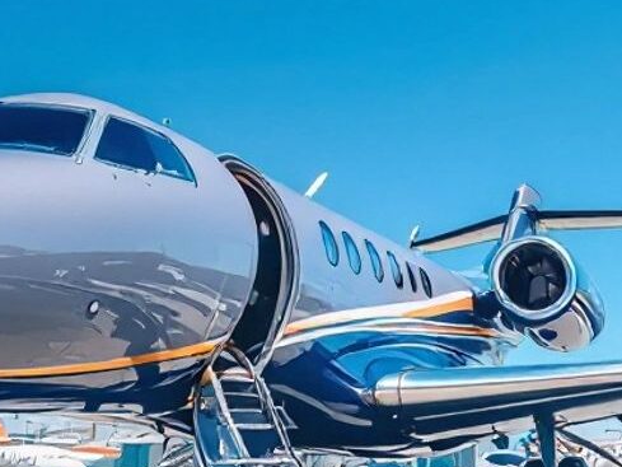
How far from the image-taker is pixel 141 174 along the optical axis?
8184 mm

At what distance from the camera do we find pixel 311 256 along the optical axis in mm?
11484

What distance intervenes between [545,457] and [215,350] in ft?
23.8

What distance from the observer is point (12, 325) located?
6.82m

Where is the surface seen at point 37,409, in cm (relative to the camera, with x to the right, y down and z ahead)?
(-230, 147, 861)

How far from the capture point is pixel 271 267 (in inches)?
436

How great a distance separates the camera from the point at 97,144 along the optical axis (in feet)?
25.8

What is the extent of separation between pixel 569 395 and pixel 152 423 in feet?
16.8

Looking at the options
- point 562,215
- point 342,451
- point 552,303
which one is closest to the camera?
point 342,451

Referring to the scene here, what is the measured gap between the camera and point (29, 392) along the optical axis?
25.7ft

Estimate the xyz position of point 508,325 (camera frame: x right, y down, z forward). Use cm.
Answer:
(324, 149, 1715)

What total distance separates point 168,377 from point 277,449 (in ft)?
6.89

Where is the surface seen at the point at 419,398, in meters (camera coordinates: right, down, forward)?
(1.25, 1.91, 12.12)

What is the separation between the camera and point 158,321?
27.1 ft

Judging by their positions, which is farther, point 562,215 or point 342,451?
point 562,215

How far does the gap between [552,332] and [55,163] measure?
11897mm

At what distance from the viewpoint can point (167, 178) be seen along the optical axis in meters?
8.51

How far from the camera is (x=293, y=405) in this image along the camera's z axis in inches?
460

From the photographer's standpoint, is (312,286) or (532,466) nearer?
(312,286)

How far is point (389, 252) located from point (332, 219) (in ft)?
5.90

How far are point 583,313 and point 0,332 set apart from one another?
1207cm

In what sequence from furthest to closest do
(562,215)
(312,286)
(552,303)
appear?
(562,215)
(552,303)
(312,286)
